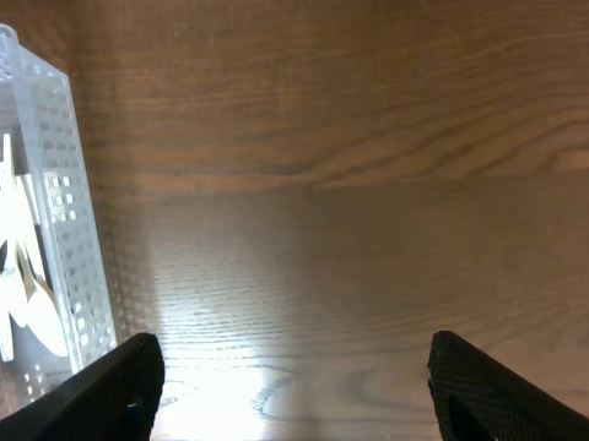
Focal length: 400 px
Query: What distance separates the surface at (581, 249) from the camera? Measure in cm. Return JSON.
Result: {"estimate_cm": 38.8}
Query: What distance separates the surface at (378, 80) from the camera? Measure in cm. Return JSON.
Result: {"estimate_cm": 35.2}
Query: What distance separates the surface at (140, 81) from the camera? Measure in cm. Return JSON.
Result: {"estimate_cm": 34.0}
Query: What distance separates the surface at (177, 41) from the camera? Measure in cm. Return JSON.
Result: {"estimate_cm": 33.7}
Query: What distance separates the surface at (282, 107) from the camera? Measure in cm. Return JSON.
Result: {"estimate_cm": 35.1}
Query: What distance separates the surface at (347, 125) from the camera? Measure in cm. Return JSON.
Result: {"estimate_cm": 35.6}
